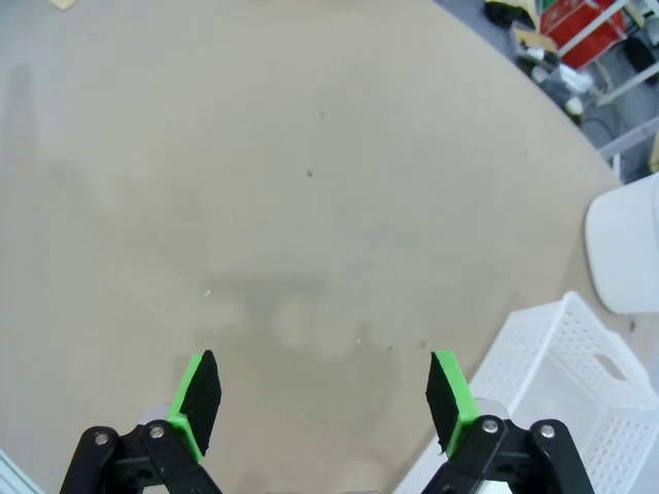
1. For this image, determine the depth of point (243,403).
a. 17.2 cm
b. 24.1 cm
b
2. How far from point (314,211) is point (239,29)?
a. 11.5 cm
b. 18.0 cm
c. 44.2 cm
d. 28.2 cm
b
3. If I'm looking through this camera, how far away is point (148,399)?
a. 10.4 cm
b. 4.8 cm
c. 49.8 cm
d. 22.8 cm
d
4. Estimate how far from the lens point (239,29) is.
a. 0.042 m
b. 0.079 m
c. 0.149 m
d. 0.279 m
d
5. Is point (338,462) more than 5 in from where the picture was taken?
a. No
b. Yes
b
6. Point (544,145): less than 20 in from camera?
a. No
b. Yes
b
